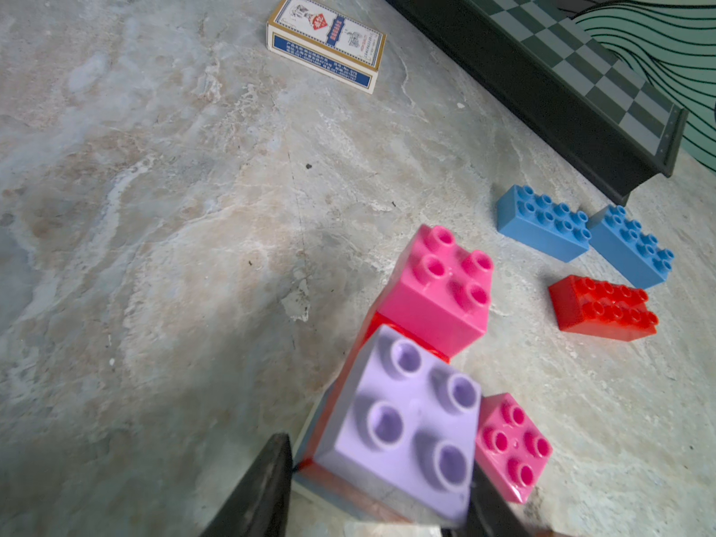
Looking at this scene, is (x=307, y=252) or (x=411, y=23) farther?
(x=411, y=23)

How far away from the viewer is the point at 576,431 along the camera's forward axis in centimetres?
17.0

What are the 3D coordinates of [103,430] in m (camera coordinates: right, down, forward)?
(-0.097, 0.058, 0.114)

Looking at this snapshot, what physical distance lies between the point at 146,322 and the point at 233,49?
201 millimetres

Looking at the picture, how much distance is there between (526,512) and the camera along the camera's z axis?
0.471 ft

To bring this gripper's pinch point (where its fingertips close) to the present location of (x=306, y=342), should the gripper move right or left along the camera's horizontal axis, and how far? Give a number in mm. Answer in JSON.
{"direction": "left", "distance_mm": 27}

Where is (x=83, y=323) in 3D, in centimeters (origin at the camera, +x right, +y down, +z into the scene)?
(-11.6, 2.2, 12.8)

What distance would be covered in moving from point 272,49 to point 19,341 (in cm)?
23.4

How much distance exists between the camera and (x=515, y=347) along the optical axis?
0.602 ft

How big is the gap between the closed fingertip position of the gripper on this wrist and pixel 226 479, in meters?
0.063

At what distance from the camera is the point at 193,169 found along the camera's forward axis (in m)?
0.175

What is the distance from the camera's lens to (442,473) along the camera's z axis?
0.197ft

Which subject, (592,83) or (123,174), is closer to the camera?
(123,174)

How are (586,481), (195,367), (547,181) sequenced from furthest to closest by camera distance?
(547,181) → (586,481) → (195,367)

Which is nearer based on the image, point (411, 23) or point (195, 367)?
point (195, 367)

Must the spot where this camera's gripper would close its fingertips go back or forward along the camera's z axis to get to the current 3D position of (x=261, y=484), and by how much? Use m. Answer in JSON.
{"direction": "back", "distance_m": 0.023}

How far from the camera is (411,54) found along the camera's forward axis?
1.000ft

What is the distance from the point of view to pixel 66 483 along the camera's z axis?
0.105 m

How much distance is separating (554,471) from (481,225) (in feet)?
0.480

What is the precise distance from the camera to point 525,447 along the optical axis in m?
0.138

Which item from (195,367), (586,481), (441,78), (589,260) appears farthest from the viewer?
(441,78)

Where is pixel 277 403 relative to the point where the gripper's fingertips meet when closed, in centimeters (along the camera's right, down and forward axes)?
(-3.7, 0.5, 4.0)

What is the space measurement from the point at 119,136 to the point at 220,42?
111 millimetres

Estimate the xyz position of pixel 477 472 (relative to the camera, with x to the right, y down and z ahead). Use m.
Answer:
(0.030, 0.047, 0.074)

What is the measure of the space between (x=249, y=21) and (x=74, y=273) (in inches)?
8.98

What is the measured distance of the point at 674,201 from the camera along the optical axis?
0.330 meters

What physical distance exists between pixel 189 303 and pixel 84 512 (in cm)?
7.6
